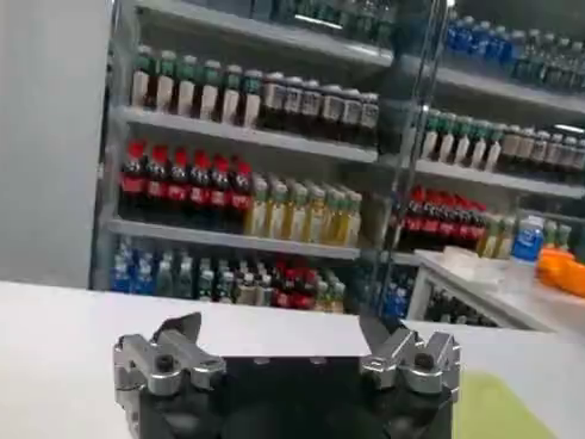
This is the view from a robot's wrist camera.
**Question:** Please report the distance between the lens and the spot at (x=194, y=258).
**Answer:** Approximately 1.45m

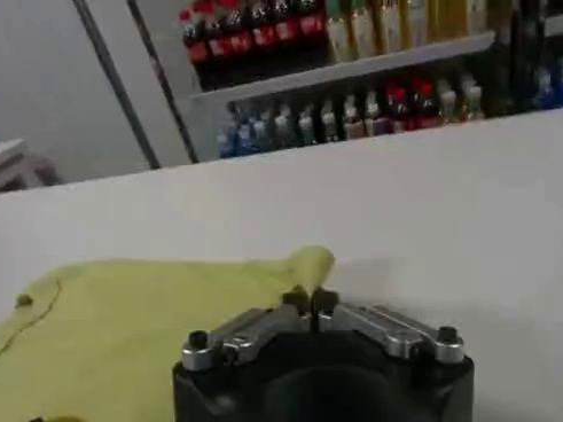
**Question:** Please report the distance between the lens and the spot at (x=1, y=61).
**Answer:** Approximately 1.98m

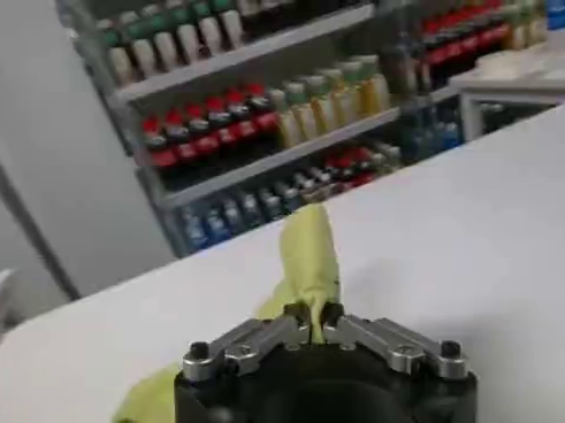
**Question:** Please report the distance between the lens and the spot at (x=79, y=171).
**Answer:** Approximately 1.70m

